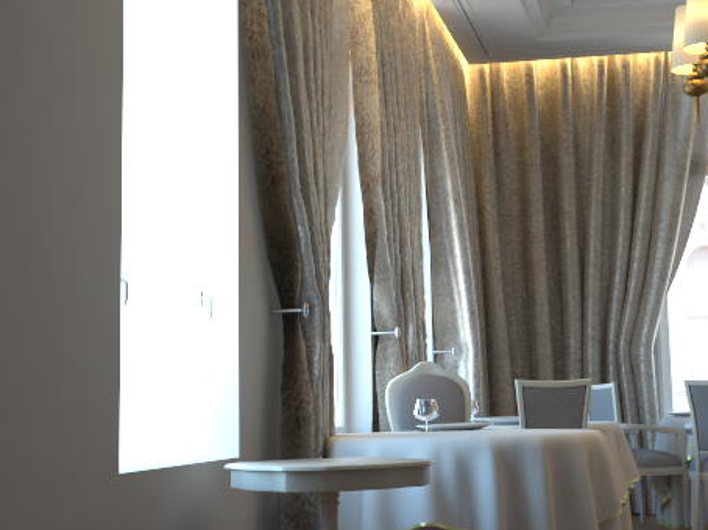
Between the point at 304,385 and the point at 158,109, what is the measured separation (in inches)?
57.6

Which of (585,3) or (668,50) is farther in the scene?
(668,50)

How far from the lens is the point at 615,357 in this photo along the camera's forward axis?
39.5 ft

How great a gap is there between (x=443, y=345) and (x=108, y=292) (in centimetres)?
680

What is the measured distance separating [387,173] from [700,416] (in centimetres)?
289

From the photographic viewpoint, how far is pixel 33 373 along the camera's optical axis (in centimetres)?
422

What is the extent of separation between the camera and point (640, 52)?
12252 mm

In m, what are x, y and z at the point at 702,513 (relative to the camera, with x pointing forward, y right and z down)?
(10.14, 2.55, 1.82)

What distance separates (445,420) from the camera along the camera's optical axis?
8.06 metres

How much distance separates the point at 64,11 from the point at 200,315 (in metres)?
2.07

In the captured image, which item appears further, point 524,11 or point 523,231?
point 523,231

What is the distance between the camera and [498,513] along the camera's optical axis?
6.17 meters

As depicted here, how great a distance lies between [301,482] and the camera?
5.16 m

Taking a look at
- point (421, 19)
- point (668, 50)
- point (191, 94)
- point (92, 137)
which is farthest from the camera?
point (668, 50)

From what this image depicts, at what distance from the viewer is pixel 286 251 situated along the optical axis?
21.8ft

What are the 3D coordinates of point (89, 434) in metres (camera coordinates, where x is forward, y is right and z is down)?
(4.61, -0.86, 0.55)

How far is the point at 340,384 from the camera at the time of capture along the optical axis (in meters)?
8.90

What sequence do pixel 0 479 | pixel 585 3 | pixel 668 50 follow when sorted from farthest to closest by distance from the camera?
1. pixel 668 50
2. pixel 585 3
3. pixel 0 479

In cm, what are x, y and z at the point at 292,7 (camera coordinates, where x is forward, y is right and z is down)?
(661, -30, -124)

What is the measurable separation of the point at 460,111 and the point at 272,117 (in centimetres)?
558

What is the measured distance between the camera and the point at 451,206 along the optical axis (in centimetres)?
1097

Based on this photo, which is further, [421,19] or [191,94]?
[421,19]

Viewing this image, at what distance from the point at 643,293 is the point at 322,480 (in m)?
7.39
